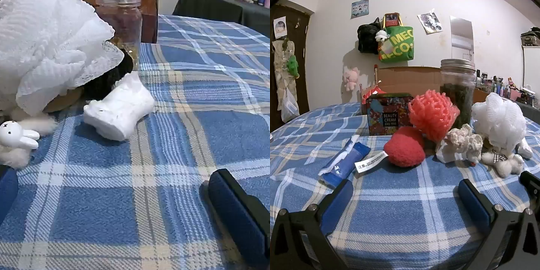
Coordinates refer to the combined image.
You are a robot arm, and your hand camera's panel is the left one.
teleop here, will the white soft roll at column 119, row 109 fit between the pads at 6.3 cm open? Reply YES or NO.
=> YES
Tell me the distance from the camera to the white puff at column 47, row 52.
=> about 11.5 cm
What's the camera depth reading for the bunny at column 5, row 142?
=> about 10.9 cm
